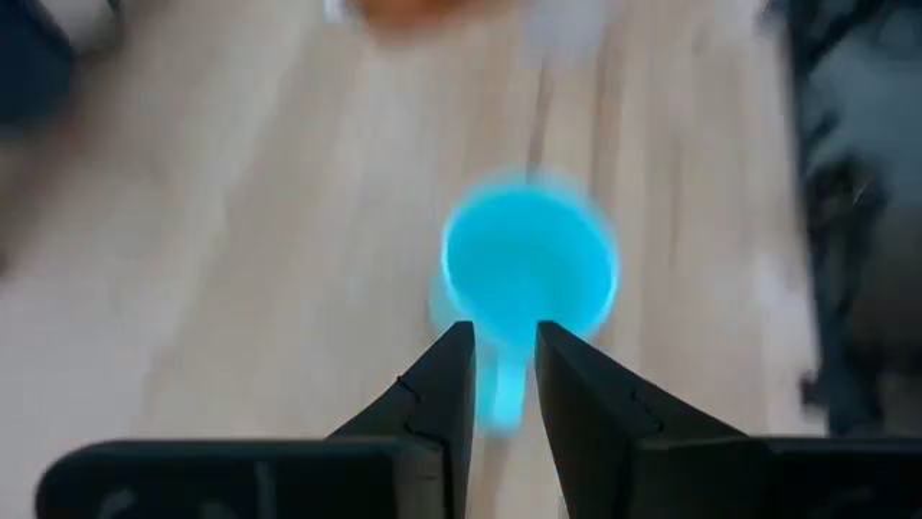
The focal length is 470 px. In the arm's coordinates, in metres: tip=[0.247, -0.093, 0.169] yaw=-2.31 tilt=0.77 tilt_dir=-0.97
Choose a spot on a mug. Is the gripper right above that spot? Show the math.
Mug: at (523, 244)
Where the gripper would land: (415, 414)
Offset right in the picture ≈ 0.056 m
Offset up in the picture ≈ 0.094 m
Picture right, in the arm's axes = (cos(yaw), sin(yaw)) = (cos(-2.31), sin(-2.31)) = (-0.674, -0.739)
Picture up, in the arm's axes = (-sin(yaw), cos(yaw)) = (0.739, -0.674)
Move = offset right × picture right + offset up × picture up = 0.056 × (-0.674, -0.739) + 0.094 × (0.739, -0.674) = (0.032, -0.105) m
New position = tip + move = (0.247, -0.093) + (0.032, -0.105) = (0.279, -0.198) m
Length of the move = √(0.032² + (-0.105)²) = 0.110 m
Lined up (within 0.02 m)? 0.110 ≥ 0.02, so no
